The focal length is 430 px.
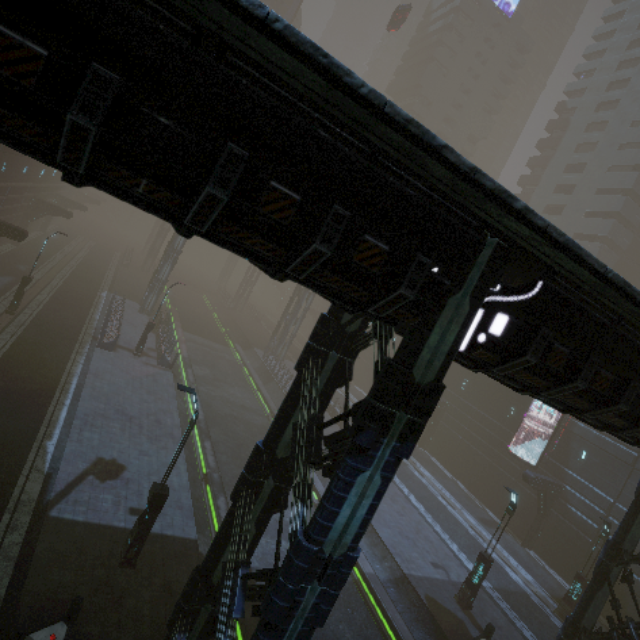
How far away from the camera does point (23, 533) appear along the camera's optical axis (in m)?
12.8

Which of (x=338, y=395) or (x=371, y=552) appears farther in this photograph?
(x=338, y=395)

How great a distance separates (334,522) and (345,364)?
3.15 m

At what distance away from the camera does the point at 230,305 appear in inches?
2446

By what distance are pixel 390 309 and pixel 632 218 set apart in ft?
188

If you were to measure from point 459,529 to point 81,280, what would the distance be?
36416 mm

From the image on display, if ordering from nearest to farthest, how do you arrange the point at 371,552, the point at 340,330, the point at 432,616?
the point at 340,330 < the point at 432,616 < the point at 371,552

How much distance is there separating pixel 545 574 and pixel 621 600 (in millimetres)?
3803

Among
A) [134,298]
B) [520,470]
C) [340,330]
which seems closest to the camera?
[340,330]

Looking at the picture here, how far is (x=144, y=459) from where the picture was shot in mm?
18850

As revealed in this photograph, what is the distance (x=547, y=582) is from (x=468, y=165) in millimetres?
30856

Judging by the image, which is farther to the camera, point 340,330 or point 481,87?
point 481,87

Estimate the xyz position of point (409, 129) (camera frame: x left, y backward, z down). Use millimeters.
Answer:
(-849, -3995, -1831)

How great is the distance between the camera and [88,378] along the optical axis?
906 inches

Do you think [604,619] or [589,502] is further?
[589,502]

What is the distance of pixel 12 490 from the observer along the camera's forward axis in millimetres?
13986

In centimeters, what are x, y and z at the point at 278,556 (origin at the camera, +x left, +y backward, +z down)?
(82, -881, 453)

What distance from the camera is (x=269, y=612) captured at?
6874 mm

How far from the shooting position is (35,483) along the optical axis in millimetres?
14699

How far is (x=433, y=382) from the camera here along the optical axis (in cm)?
679

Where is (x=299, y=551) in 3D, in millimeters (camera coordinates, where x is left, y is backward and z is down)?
(309, -6768, 3405)

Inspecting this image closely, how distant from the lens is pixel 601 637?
49.0 feet

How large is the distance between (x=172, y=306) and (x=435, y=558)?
1429 inches
